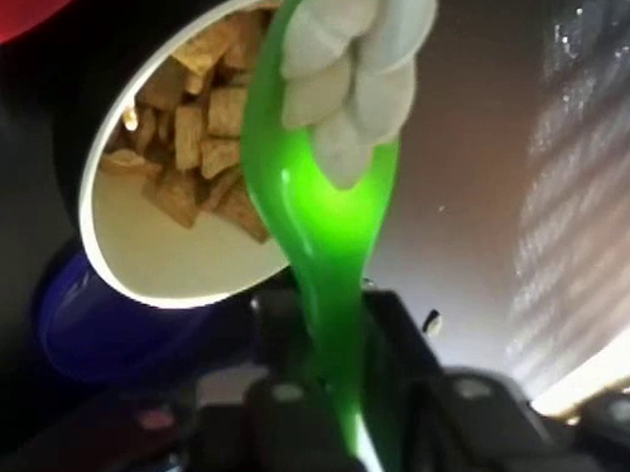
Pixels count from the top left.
Measured from the camera, the cracker bowl at x=171, y=279 is 0.301 m away.
The range from the camera to the green spoon at x=325, y=220 is 0.160 m.
Ranking the point at x=62, y=293 and the point at x=167, y=39 by depth, the farther comes out as the point at x=62, y=293.
Between the point at x=609, y=176 and the point at x=426, y=121, the one more in the foreground is the point at x=426, y=121.
The nearer to the camera, of the point at x=549, y=112 and the point at x=150, y=58, is the point at x=150, y=58.
The depth of the point at x=456, y=139 is 0.461 m.
